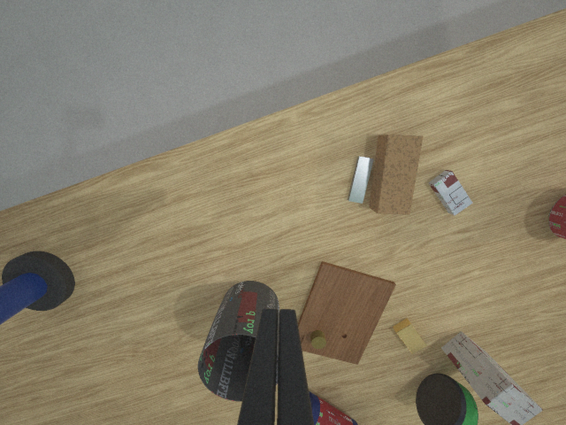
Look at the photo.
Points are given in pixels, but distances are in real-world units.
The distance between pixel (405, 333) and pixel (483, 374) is 10.6 cm.
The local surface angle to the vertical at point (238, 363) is 1 deg.
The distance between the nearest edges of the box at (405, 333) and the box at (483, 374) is 3.8 cm.
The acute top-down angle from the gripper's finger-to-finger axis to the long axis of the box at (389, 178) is 89 deg.
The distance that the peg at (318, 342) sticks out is 1.4 cm.
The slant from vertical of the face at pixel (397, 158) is 90 deg.
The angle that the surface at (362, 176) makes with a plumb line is 90 deg.
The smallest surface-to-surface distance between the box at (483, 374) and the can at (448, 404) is 1.8 cm.
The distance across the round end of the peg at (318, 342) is 2.3 cm.
